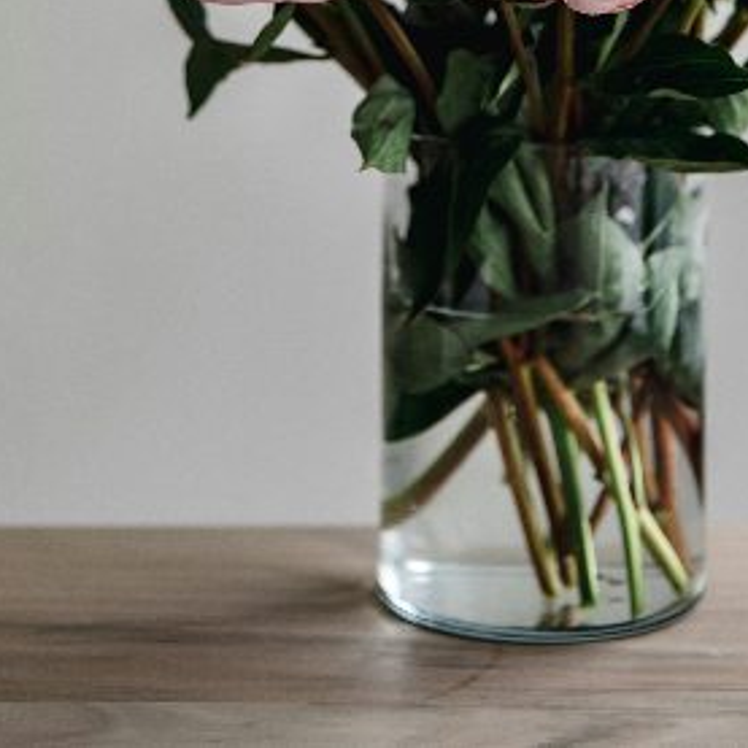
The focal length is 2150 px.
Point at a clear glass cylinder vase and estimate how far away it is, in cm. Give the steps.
Location: (541, 401)
Opposite edges: (536, 638), (552, 147)
Span in the image = sqrt((552 - 536)^2 + (638 - 147)^2) = 491 px
Real span ≈ 18.9 cm
Depth = focal length * real span / span in the image = 2150 * 18.9 / 491 = 82.8 cm
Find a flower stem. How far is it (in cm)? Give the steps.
Location: (538, 457)
Opposite edges: (509, 341), (573, 584)
Span in the image = sqrt((573 - 509)^2 + (584 - 341)^2) = 251 px
Real span ≈ 9.6 cm
Depth = focal length * real span / span in the image = 2150 * 9.6 / 251 = 82.2 cm
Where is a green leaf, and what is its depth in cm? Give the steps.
Location: (465, 336)
Opposite edges: (390, 365), (587, 290)
Span in the image = sqrt((587 - 390)^2 + (365 - 290)^2) = 211 px
Real span ≈ 8.1 cm
Depth = focal length * real span / span in the image = 2150 * 8.1 / 211 = 82.5 cm
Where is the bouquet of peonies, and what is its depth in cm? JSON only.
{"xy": [544, 31], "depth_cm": 82.1}
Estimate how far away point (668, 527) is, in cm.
84.9
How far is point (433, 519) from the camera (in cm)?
83.8
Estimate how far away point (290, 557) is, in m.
0.937
